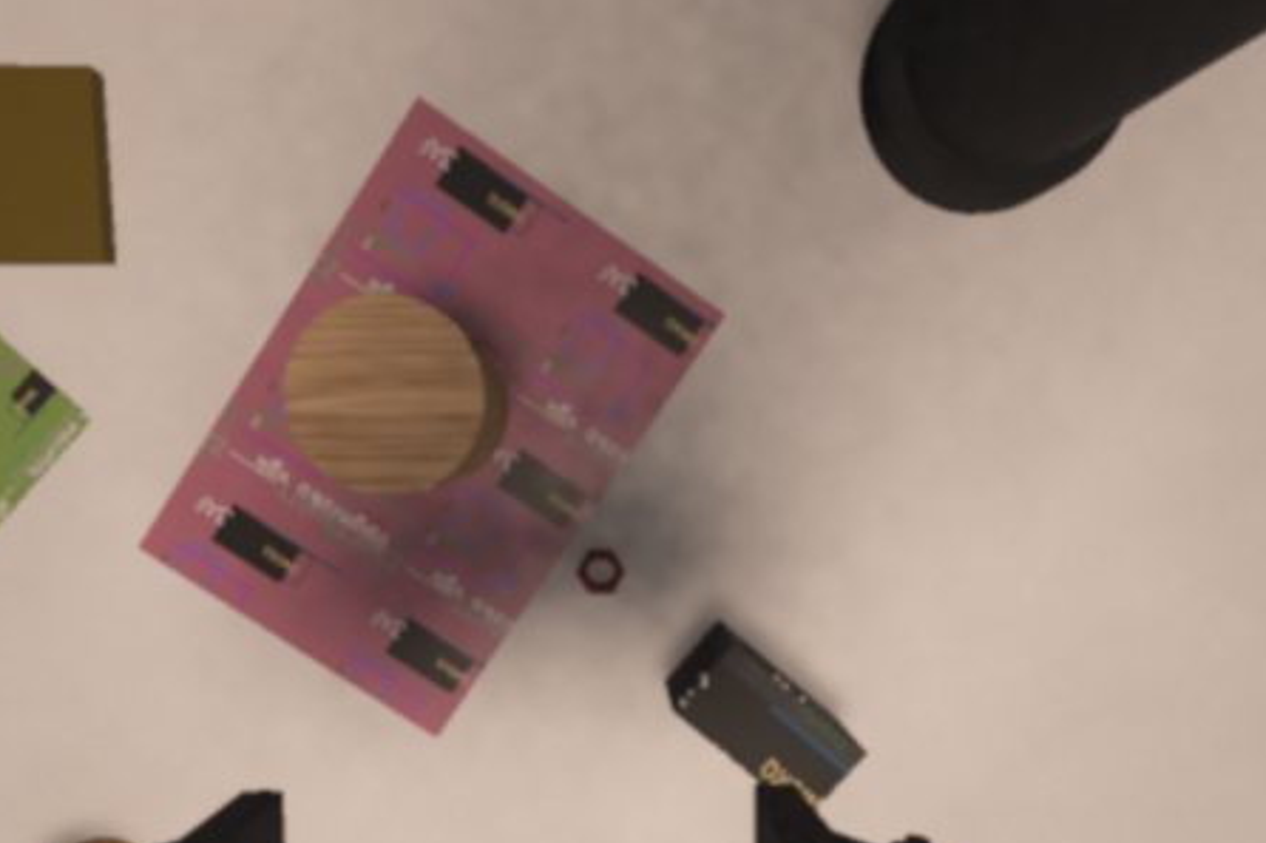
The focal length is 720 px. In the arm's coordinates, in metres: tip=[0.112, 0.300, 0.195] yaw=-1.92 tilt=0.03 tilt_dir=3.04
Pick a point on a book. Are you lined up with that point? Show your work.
Book: at (489, 532)
Going straight down, the gripper lands at: (554, 660)
Gap right in the image ≈ -0.022 m
Gap up in the image ≈ 0.053 m
Image right, in the arm's axes = (cos(yaw), sin(yaw)) = (cos(-1.92), sin(-1.92)) = (-0.342, -0.940)
Image up, in the arm's axes = (-sin(yaw), cos(yaw)) = (0.940, -0.342)
Move = gap right × image right + gap up × image up = -0.022 × (-0.342, -0.940) + 0.053 × (0.940, -0.342) = (0.057, 0.003) m
Goal = tip + move = (0.112, 0.300) + (0.057, 0.003) = (0.169, 0.303) m
Distance to move = √(0.057² + 0.003²) = 0.057 m
Lined up (within 0.02 m)? 0.057 ≥ 0.02, so no
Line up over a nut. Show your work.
Nut: at (600, 586)
Going straight down, the gripper lands at: (554, 660)
Gap right in the image ≈ 0.019 m
Gap up in the image ≈ 0.030 m
Image right, in the arm's axes = (cos(yaw), sin(yaw)) = (cos(-1.92), sin(-1.92)) = (-0.342, -0.940)
Image up, in the arm's axes = (-sin(yaw), cos(yaw)) = (0.940, -0.342)
Move = gap right × image right + gap up × image up = 0.019 × (-0.342, -0.940) + 0.030 × (0.940, -0.342) = (0.022, -0.028) m
Goal = tip + move = (0.112, 0.300) + (0.022, -0.028) = (0.134, 0.272) m
Distance to move = √(0.022² + (-0.028)²) = 0.036 m
Lined up before the move (within 0.02 m)? 0.036 ≥ 0.02, so no
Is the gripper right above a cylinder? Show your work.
Cylinder: at (393, 395)
Going straight down, the gripper lands at: (554, 660)
Gap right in the image ≈ -0.039 m
Gap up in the image ≈ 0.099 m
Image right, in the arm's axes = (cos(yaw), sin(yaw)) = (cos(-1.92), sin(-1.92)) = (-0.342, -0.940)
Image up, in the arm's axes = (-sin(yaw), cos(yaw)) = (0.940, -0.342)
Move = gap right × image right + gap up × image up = -0.039 × (-0.342, -0.940) + 0.099 × (0.940, -0.342) = (0.106, 0.003) m
Goal = tip + move = (0.112, 0.300) + (0.106, 0.003) = (0.218, 0.303) m
Distance to move = √(0.106² + 0.003²) = 0.106 m
Lined up (within 0.02 m)? 0.106 ≥ 0.02, so no
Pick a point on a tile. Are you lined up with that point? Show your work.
Tile: at (9, 163)
Going straight down, the gripper lands at: (554, 660)
Gap right in the image ≈ -0.188 m
Gap up in the image ≈ 0.185 m
Image right, in the arm's axes = (cos(yaw), sin(yaw)) = (cos(-1.92), sin(-1.92)) = (-0.342, -0.940)
Image up, in the arm's axes = (-sin(yaw), cos(yaw)) = (0.940, -0.342)
Move = gap right × image right + gap up × image up = -0.188 × (-0.342, -0.940) + 0.185 × (0.940, -0.342) = (0.238, 0.113) m
Goal = tip + move = (0.112, 0.300) + (0.238, 0.113) = (0.350, 0.413) m
Distance to move = √(0.238² + 0.113²) = 0.263 m
Lined up (within 0.02 m)? 0.263 ≥ 0.02, so no
